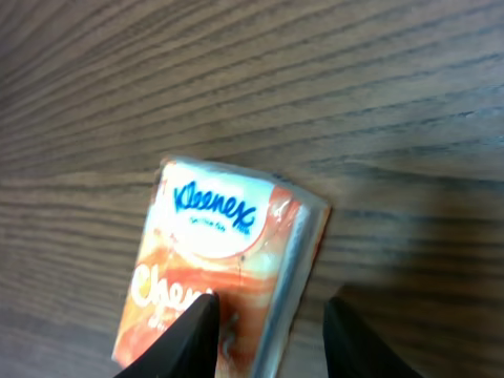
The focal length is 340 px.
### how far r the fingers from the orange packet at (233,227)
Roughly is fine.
Distance from the claw tips to the orange packet at (233,227) is estimated at 3 cm.

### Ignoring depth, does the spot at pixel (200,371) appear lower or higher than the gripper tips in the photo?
The spot at pixel (200,371) is lower in the photo.

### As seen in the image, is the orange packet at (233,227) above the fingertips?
Yes.

